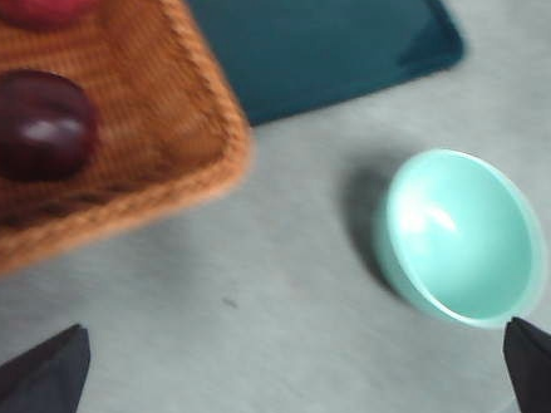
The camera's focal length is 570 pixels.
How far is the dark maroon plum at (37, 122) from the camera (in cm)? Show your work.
True size ≈ 5.5 cm
Opposite edges: (37, 72), (37, 180)
Apparent size = 180 - 72 = 108 px
Depth = focal length · true size / apparent size = 570 · 5.5 / 108 = 29.0 cm
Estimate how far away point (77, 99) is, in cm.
29.1
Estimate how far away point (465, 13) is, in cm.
54.9
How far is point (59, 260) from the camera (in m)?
0.324
